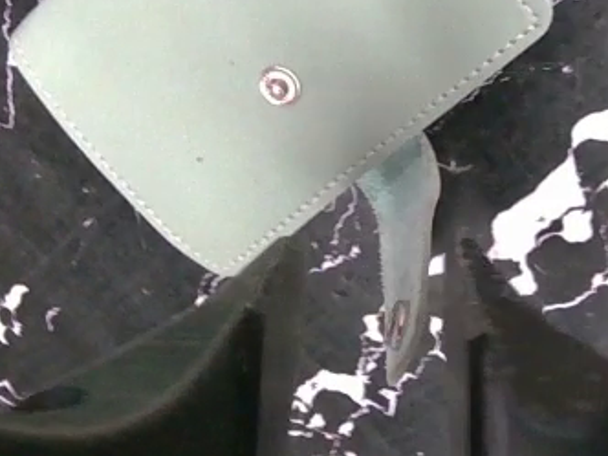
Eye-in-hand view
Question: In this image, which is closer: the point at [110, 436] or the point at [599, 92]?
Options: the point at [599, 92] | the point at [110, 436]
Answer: the point at [110, 436]

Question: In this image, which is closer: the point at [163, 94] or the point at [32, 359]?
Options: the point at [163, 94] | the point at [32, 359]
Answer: the point at [163, 94]

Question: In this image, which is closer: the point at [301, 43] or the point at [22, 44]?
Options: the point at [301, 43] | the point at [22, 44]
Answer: the point at [301, 43]

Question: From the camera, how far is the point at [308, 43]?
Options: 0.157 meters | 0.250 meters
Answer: 0.157 meters

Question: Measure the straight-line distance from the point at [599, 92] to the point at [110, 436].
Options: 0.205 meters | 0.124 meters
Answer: 0.124 meters

